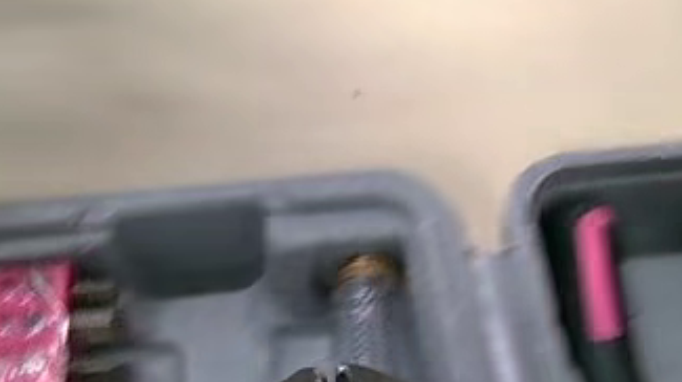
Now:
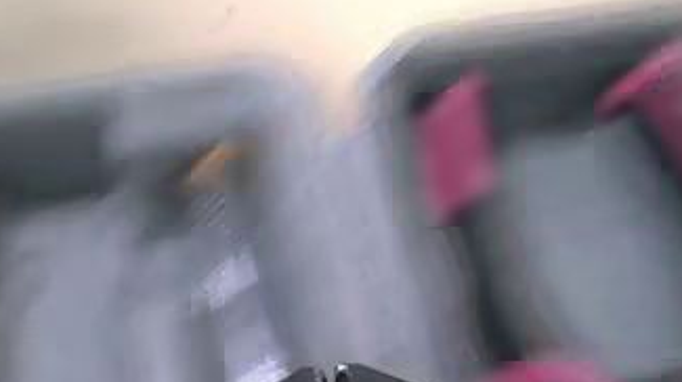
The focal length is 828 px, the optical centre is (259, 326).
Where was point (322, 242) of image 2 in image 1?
[463, 370]
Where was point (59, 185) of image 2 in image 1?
[203, 281]
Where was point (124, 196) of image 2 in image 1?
[267, 298]
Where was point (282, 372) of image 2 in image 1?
out of view
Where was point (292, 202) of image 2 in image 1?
[434, 325]
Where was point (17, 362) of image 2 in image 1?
out of view
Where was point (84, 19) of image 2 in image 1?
[219, 98]
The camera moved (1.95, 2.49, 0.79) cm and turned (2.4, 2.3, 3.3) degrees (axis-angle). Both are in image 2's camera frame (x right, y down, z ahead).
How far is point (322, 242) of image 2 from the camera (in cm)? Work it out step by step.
In image 1: (463, 370)
Lens distortion: small
With the camera's turn undone = (463, 370) rotated by (-2.4, -2.3, -3.3) degrees = (432, 393)
Disparity in y = 393 - 242 = 151 px
Pixels from centre = 393 - 326 = 67 px
Depth = (focal length * move down - pixels from centre * move ahead) / disparity = (828 * 2.49 - 67 * 0.79) / 151 = (2061.72 - 52.93) / 151 = 2008.79 / 151 = 13.3 cm
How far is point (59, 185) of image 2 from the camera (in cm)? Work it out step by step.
In image 1: (203, 281)
Lens distortion: small
With the camera's turn undone = (203, 281) rotated by (-2.4, -2.3, -3.3) degrees = (168, 320)
Disparity in y = 320 - 185 = 135 px
Pixels from centre = 320 - 326 = -6 px
Depth = (focal length * move down - pixels from centre * move ahead) / disparity = (828 * 2.49 - (-6) * 0.79) / 135 = (2061.72 - (-4.74)) / 135 = 2066.46 / 135 = 15.3 cm
